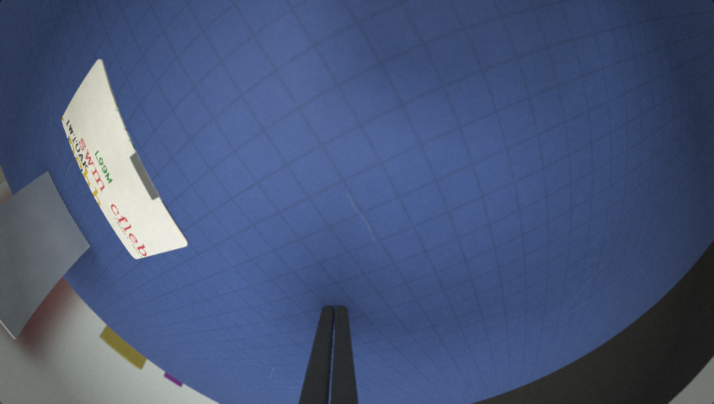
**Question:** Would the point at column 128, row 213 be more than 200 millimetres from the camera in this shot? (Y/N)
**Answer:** N

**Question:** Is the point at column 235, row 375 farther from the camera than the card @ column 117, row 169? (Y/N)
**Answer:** Y

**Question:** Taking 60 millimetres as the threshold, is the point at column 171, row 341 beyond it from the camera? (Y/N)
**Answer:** Y

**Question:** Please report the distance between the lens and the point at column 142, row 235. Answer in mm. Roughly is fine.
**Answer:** 87 millimetres

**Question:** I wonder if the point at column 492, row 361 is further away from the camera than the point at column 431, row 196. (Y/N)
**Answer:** Y

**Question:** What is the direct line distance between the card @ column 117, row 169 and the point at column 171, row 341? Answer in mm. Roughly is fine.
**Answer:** 159 millimetres

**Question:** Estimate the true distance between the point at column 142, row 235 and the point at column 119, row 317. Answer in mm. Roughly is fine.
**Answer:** 175 millimetres

